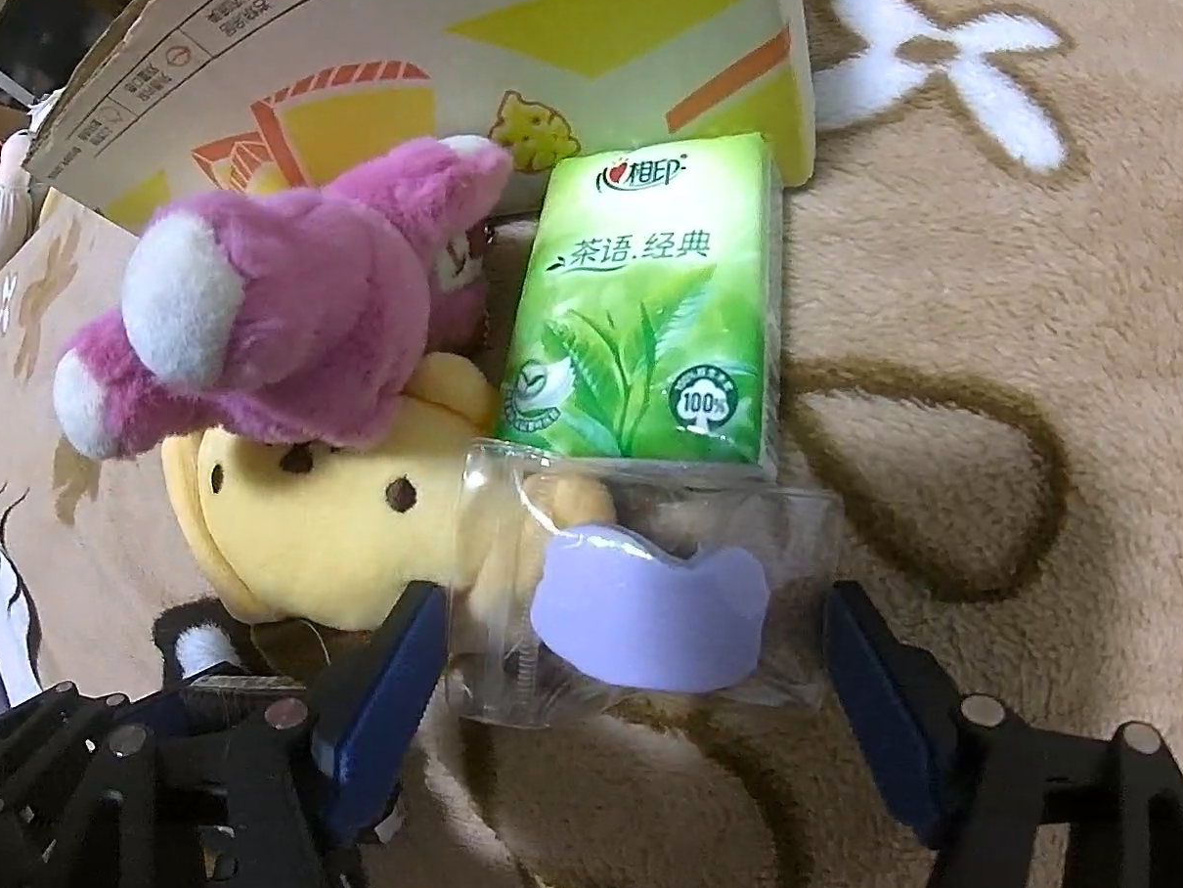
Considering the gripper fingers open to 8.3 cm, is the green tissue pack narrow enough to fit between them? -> yes
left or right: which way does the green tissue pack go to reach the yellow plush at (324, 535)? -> left
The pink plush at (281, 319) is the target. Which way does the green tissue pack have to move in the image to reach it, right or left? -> left
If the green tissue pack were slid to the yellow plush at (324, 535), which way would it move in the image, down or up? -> down
